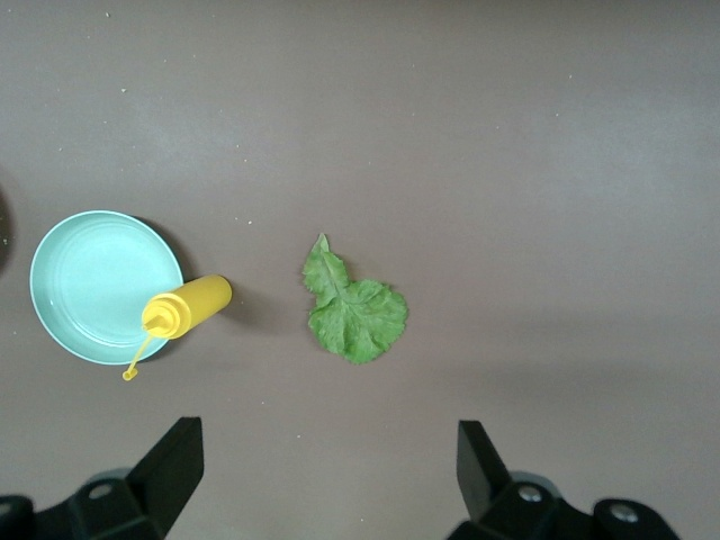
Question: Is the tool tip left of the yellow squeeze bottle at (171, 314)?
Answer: No.

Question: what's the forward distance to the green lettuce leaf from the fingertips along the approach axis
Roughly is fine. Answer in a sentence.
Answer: I'd say 39 cm.

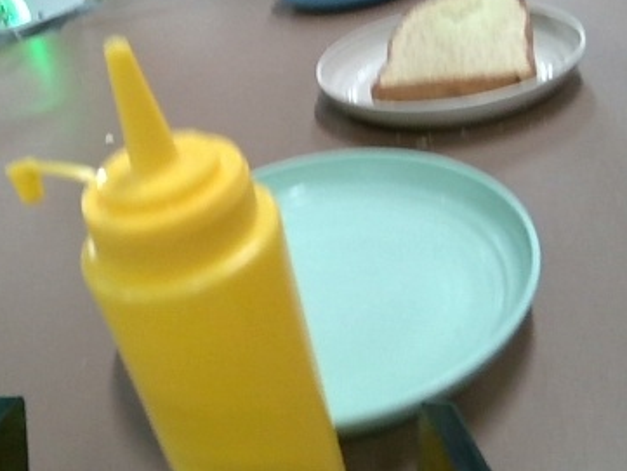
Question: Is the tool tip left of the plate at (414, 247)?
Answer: Yes.

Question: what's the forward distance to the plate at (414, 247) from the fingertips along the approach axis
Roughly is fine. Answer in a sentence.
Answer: I'd say 18 cm.

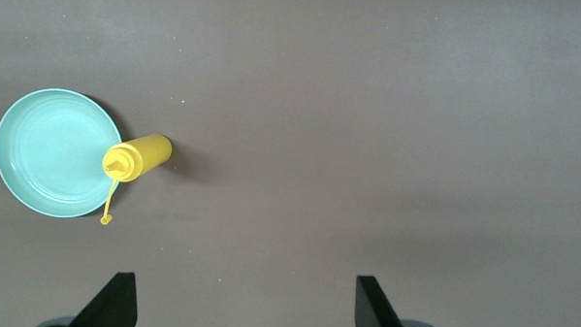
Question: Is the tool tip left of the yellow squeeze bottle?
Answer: No.

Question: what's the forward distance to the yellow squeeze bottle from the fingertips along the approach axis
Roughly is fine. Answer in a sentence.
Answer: I'd say 29 cm.

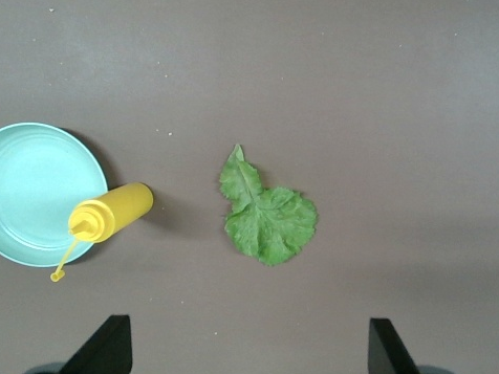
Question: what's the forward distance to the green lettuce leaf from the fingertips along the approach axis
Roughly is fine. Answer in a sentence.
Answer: I'd say 39 cm.

